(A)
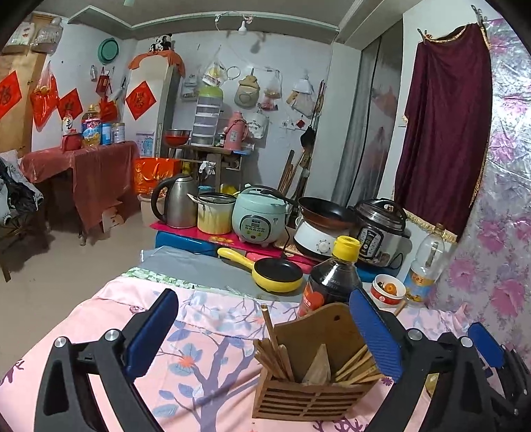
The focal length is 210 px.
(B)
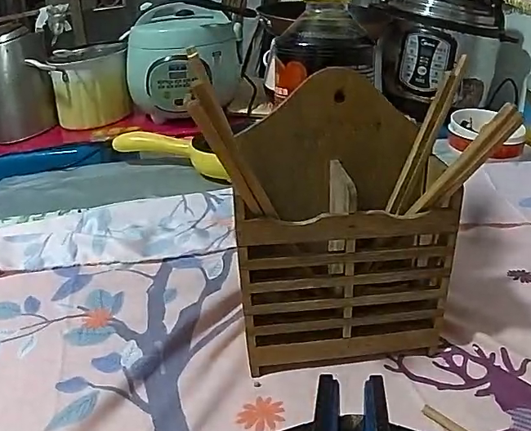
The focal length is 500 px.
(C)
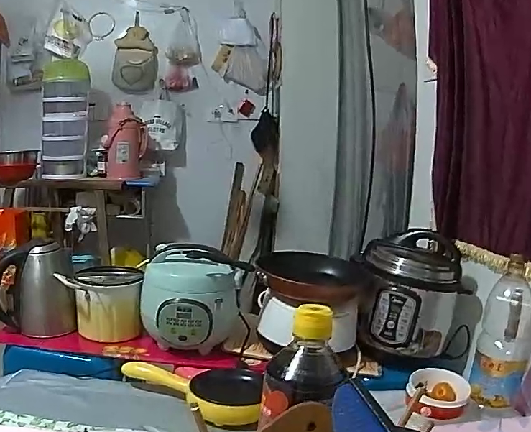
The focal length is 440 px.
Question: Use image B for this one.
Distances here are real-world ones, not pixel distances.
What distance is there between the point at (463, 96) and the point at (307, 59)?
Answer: 67.8 centimeters

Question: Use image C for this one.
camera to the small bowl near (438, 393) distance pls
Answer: 69.7 centimeters

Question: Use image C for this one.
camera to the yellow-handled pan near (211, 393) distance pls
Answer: 66.6 centimeters

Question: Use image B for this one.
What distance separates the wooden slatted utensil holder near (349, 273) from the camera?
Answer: 31.6 centimeters

